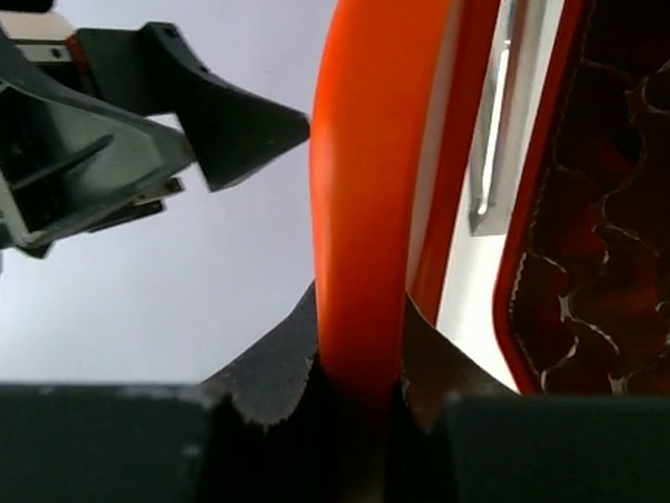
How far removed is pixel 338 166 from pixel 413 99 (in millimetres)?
12

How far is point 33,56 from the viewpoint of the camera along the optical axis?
288mm

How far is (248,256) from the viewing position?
0.832 metres

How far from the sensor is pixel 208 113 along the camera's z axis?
32.4cm

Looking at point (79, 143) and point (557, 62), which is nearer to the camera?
point (557, 62)

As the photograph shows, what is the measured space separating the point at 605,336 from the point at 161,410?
0.217 meters

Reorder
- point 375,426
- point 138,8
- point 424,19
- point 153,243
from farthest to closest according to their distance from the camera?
point 153,243 → point 138,8 → point 375,426 → point 424,19

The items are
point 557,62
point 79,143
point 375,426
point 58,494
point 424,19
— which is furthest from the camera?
point 79,143

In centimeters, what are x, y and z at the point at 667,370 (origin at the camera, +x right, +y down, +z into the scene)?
(10.4, 3.7, 18.6)

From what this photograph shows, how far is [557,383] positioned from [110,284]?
703 mm

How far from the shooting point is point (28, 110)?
9.84 inches

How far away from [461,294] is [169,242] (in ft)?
1.434

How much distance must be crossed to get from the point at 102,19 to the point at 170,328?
0.436m

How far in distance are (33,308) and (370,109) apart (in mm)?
881

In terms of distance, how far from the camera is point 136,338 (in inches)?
35.13

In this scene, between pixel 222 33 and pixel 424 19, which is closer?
pixel 424 19

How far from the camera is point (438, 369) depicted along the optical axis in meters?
0.084

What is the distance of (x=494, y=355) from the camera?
17.32 inches

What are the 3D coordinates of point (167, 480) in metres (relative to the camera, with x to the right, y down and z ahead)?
(-0.009, 0.012, 0.034)

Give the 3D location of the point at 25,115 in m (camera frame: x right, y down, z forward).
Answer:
(-0.127, -0.056, 0.251)

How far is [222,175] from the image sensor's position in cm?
33.2

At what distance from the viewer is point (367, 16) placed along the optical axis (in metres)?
0.067

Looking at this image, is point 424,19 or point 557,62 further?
point 557,62
